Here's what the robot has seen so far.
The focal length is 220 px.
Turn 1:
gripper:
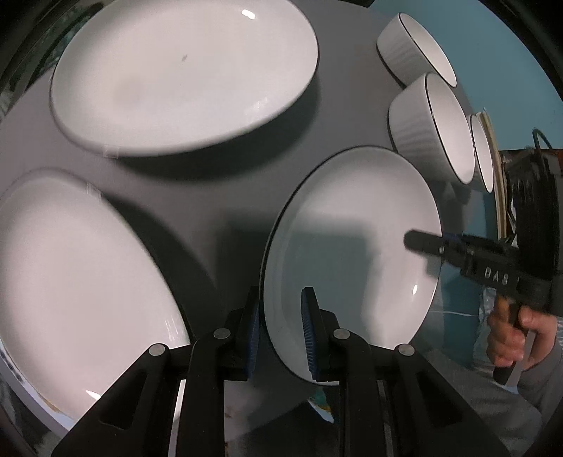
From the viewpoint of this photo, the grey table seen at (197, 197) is 5 inches away.
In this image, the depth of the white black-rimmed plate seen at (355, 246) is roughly 6 inches.
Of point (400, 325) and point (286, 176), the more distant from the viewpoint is point (400, 325).
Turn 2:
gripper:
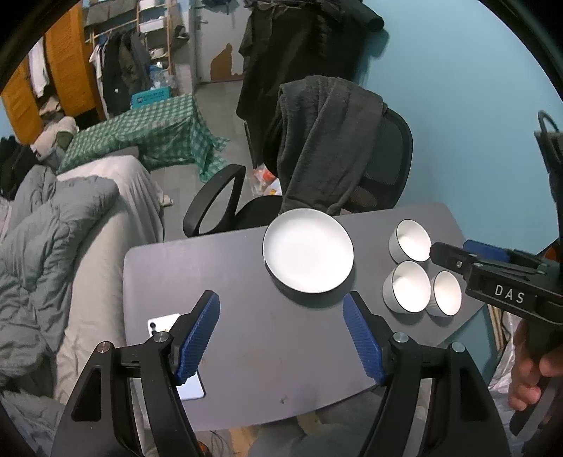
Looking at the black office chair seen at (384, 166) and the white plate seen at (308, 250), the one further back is the black office chair.
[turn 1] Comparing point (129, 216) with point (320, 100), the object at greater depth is point (320, 100).
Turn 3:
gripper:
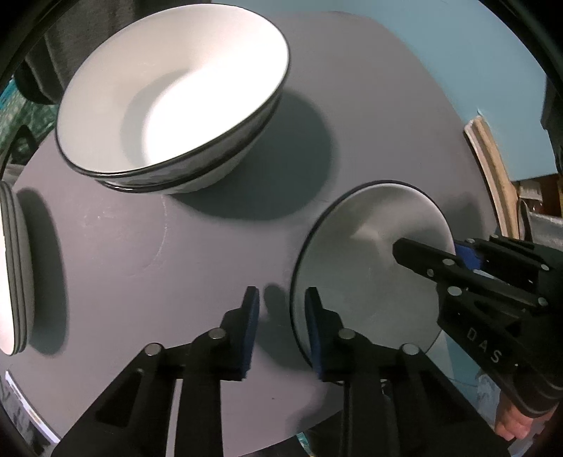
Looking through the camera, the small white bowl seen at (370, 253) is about 6 inches away.
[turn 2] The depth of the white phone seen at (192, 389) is 11 inches.
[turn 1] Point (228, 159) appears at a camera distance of 5 inches.
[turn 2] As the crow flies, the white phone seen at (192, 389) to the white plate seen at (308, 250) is 14 inches.
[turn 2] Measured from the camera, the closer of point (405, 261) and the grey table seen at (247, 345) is the grey table seen at (247, 345).
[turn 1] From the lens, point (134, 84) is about 3 inches away.
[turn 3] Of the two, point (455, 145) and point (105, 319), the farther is point (455, 145).
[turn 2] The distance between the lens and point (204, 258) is 16 inches.
